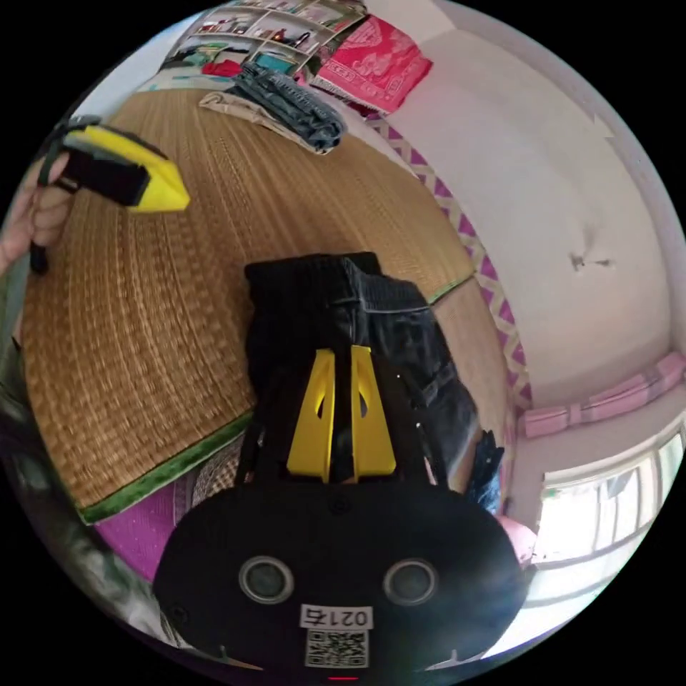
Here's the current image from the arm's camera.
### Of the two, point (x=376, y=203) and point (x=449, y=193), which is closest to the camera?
Point (x=376, y=203)

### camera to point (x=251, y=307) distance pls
226 mm

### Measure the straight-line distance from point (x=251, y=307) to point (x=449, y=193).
2096 mm

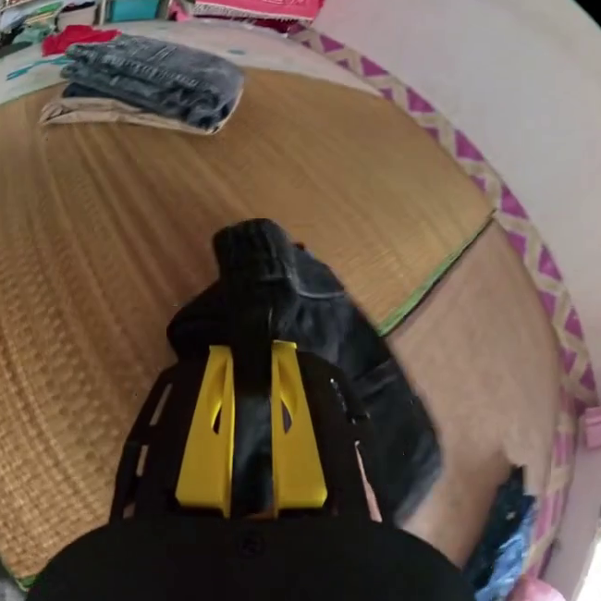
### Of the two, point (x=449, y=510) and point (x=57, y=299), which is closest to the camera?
Point (x=57, y=299)

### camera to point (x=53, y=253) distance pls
256 mm

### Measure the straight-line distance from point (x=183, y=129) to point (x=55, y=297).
413 mm

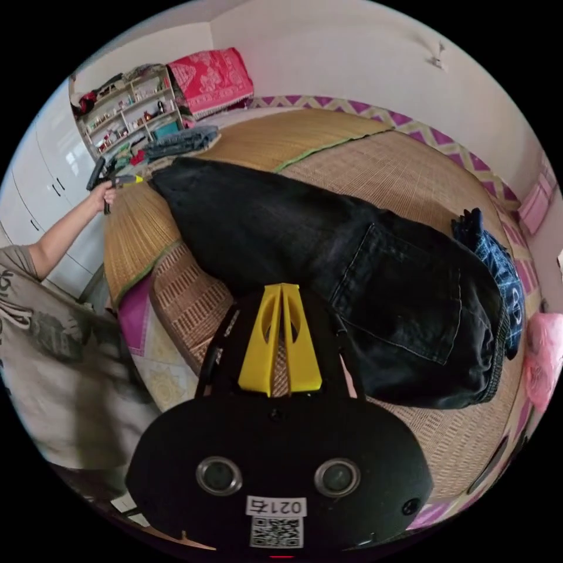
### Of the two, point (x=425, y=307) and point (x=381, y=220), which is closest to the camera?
Point (x=425, y=307)

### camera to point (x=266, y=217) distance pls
327 mm

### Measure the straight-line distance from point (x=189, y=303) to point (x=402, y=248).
417 mm

